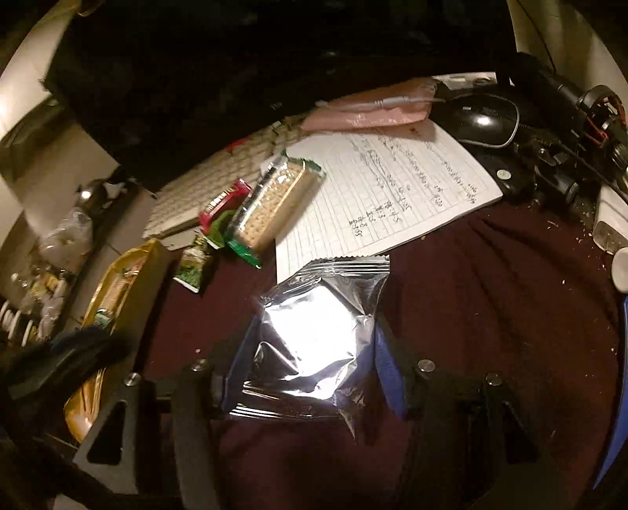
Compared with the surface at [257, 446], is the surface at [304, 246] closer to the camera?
no
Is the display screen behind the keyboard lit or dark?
It is dark.
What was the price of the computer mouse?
The photo cannot show that.
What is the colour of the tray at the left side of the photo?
Yellow
